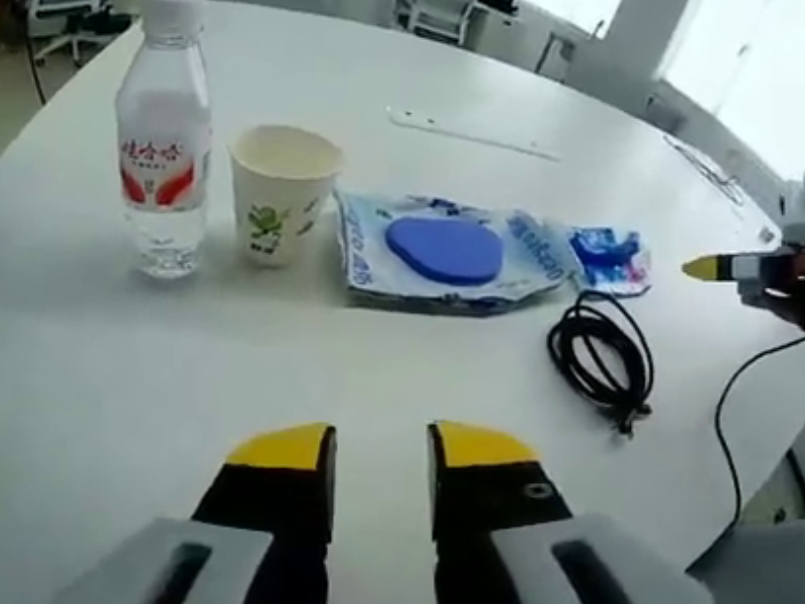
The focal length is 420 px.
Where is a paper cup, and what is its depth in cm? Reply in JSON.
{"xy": [281, 192], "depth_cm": 24.0}
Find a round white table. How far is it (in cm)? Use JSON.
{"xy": [36, 366], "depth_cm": 17.0}
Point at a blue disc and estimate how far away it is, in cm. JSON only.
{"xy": [440, 253], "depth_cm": 33.5}
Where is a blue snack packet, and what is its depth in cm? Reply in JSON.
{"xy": [604, 257], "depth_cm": 39.9}
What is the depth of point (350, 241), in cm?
29.9
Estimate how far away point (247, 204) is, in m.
0.250
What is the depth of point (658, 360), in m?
0.333
